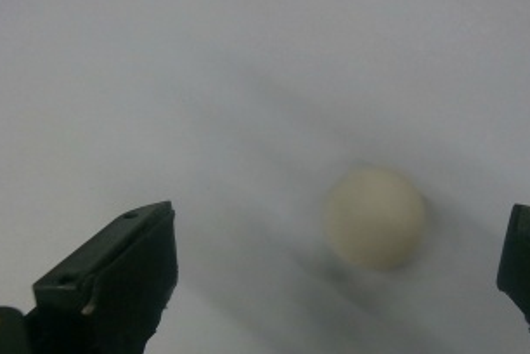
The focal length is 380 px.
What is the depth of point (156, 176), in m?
0.175
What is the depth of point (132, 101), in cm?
18.8
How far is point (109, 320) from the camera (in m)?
0.065
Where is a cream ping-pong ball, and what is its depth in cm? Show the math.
Pixel: (374, 205)
Edge pixels: (324, 208), (423, 228)
Apparent size = √((423 - 324)² + (228 - 208)²) = 101 px
Actual size ≈ 4.4 cm
Depth = focal length × actual size / apparent size = 380 × 4.4 / 101 = 16.6 cm
